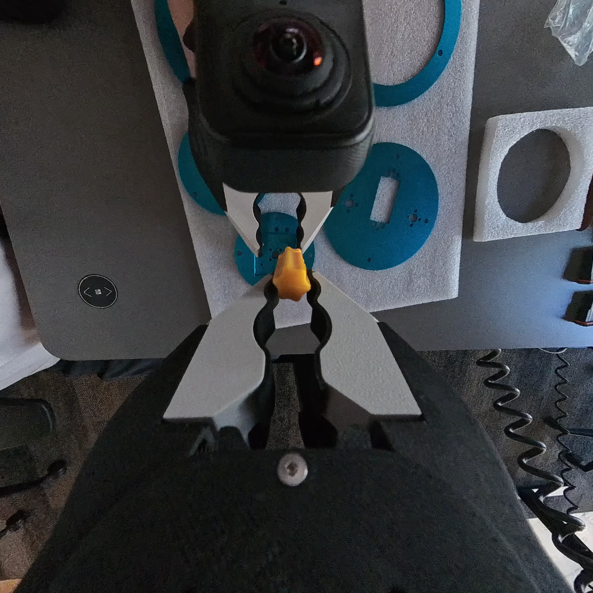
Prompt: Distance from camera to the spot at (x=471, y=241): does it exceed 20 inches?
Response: no

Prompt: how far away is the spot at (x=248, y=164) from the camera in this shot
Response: 2.3 inches

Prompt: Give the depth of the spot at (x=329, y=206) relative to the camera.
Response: 7.2 inches

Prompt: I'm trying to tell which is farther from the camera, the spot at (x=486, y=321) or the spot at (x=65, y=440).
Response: the spot at (x=65, y=440)

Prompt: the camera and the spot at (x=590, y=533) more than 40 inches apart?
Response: yes

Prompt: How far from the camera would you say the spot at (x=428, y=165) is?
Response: 9.6 inches

